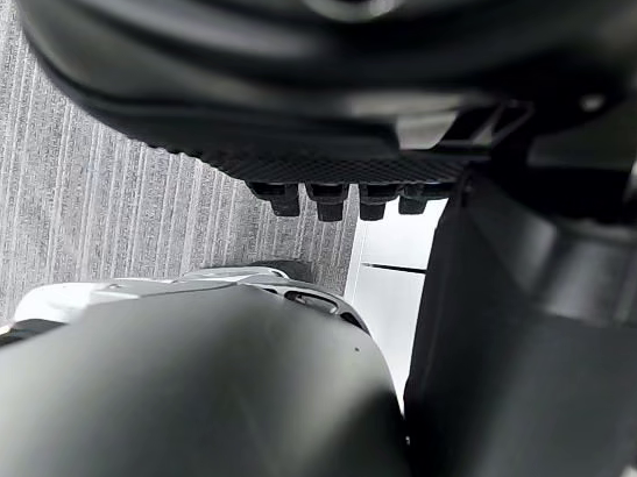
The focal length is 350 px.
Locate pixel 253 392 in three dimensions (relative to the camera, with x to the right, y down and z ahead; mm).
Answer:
(-12, 29, 64)

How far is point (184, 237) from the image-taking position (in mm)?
593

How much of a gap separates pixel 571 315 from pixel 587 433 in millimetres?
21

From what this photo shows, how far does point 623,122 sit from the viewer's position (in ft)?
0.210

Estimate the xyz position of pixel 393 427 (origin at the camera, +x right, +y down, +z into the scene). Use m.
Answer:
(0.017, 0.043, 0.074)

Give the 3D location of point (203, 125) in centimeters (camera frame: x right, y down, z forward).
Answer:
(-1.9, -1.8, 6.0)

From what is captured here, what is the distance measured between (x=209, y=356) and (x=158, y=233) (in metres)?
0.568

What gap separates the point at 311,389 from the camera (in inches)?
2.83

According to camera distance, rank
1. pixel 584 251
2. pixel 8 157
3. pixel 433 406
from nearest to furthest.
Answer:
pixel 584 251 → pixel 433 406 → pixel 8 157

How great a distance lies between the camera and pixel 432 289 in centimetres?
6.9

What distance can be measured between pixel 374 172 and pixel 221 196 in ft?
1.823

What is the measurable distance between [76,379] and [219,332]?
0.030 metres

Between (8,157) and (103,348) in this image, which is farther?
(8,157)

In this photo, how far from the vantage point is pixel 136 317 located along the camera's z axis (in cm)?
8.7

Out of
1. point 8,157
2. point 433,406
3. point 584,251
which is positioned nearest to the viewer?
point 584,251

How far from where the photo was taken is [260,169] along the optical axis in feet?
0.274

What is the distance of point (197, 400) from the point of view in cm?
5.8

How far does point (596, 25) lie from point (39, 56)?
7.9cm

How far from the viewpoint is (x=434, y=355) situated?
0.063 metres

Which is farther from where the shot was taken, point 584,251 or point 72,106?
point 72,106

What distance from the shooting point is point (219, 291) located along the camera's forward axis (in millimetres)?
149

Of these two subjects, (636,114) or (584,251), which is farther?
(636,114)
